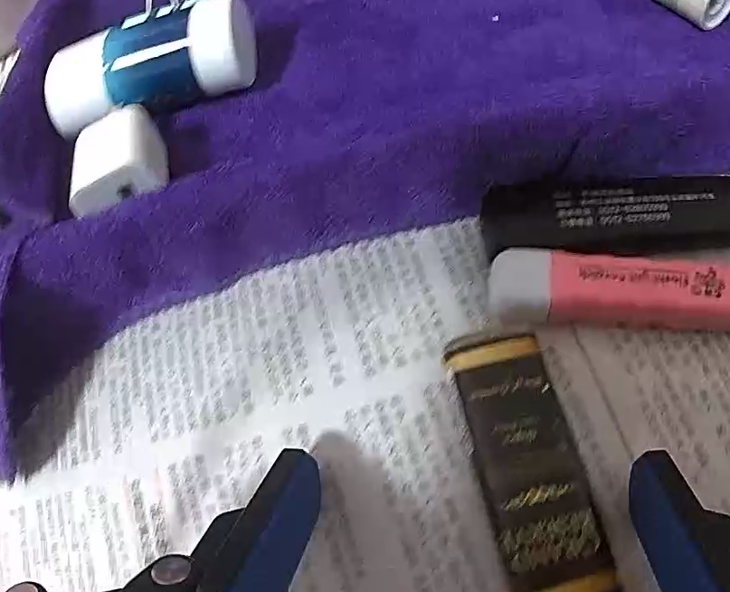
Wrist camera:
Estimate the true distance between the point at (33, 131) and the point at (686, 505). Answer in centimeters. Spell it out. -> twenty-three centimetres
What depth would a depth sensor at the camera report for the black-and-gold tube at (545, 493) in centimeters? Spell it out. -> ten centimetres
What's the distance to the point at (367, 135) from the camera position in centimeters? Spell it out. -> twelve centimetres
